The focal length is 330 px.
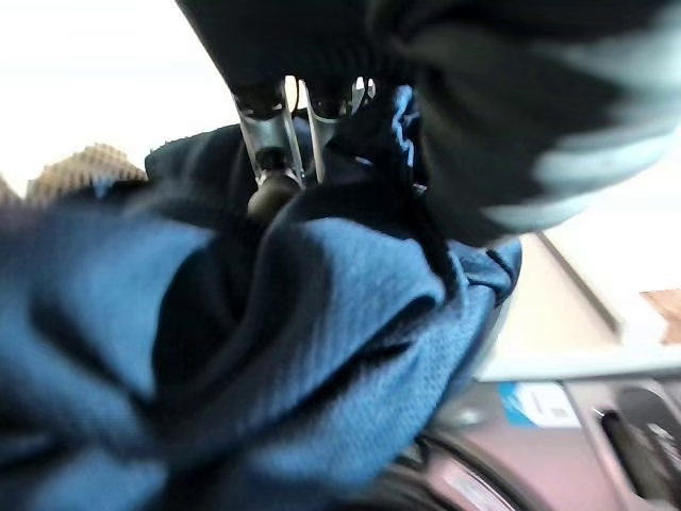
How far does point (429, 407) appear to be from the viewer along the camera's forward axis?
0.293 feet

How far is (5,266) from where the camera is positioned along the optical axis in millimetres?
69

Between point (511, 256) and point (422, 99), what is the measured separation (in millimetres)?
68

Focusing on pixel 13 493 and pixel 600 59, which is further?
pixel 13 493

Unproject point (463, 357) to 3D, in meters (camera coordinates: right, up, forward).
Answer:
(0.032, -0.023, 0.092)

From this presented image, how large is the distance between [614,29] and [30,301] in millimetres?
108

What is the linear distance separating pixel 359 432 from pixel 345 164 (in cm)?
7.3

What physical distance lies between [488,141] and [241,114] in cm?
7.8

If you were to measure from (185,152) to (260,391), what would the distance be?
0.125 m

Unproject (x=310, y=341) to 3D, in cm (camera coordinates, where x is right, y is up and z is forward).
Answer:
(-0.9, -1.5, 7.4)

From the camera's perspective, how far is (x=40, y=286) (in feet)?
0.235

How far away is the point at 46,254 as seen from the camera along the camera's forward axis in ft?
0.240

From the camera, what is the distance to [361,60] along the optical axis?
0.201 feet

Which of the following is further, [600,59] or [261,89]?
[261,89]

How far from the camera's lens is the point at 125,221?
0.272 feet

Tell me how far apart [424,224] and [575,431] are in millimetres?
295

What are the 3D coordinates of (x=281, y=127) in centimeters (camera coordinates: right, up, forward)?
(-2.1, 4.7, 10.6)

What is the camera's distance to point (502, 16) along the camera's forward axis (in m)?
0.041

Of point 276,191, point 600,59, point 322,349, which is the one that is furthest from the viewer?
point 276,191

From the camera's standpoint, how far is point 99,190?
0.420ft

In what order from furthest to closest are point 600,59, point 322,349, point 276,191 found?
point 276,191
point 322,349
point 600,59

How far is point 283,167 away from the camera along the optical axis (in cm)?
11.4

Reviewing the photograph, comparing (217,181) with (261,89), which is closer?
(261,89)
